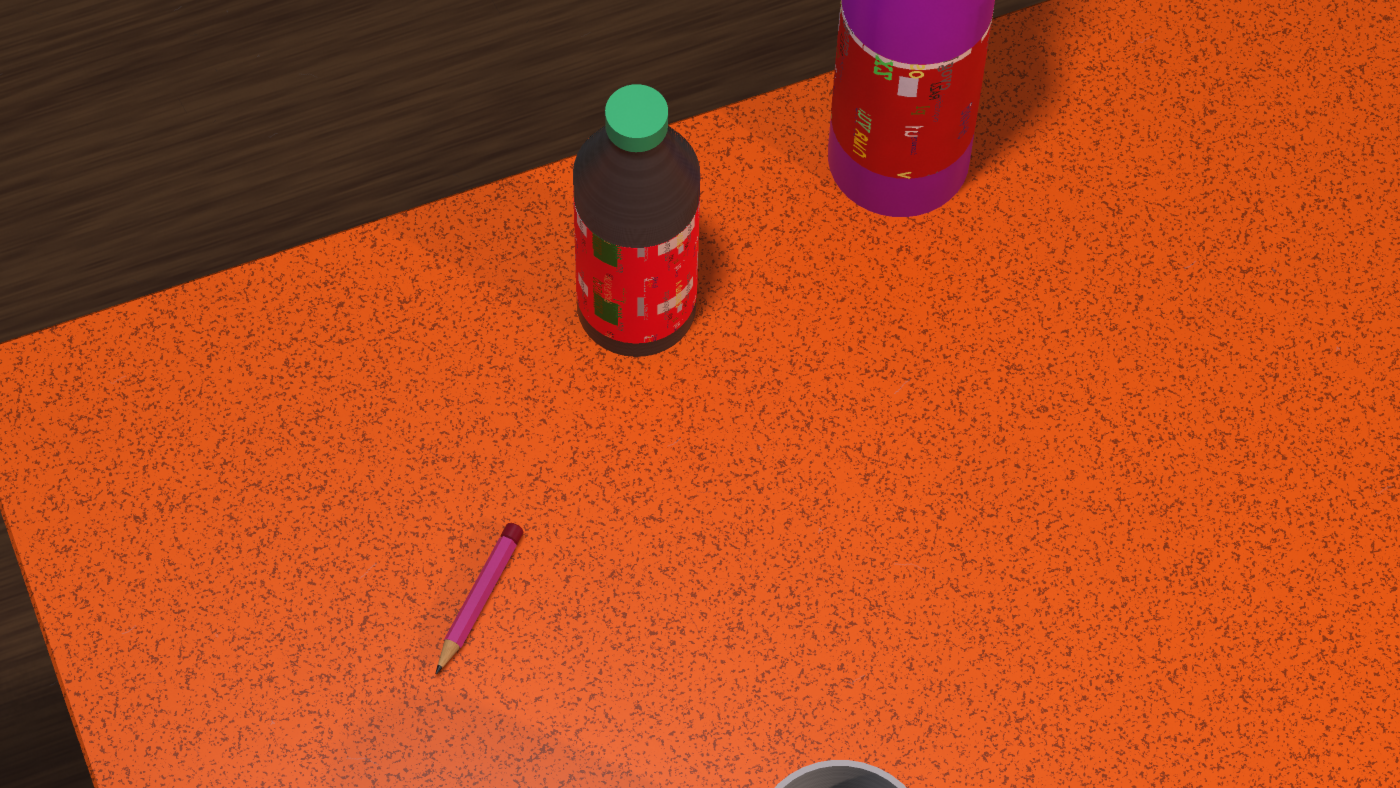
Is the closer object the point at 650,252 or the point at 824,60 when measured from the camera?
the point at 650,252

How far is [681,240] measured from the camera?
1.831 m

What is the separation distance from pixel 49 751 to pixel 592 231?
0.934 metres

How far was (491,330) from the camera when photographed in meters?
1.926

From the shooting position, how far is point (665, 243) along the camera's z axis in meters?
1.822

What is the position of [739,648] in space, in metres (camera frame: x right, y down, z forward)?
(0.020, 0.127, 1.846)

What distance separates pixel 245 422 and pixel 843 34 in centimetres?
36.4

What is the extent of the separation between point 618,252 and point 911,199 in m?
0.196

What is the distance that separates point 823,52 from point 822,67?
0.045 feet

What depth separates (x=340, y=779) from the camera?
1.811 meters

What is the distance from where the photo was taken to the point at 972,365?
6.303 ft

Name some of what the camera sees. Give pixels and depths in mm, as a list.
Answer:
- pencil [480, 592]: 1848 mm

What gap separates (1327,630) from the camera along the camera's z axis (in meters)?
1.855

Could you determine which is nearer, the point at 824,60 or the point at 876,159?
the point at 876,159

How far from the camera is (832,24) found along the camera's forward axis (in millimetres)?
2885

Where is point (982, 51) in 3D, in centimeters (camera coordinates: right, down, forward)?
(14.1, -17.1, 185.3)

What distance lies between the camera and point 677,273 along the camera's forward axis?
1.857 metres
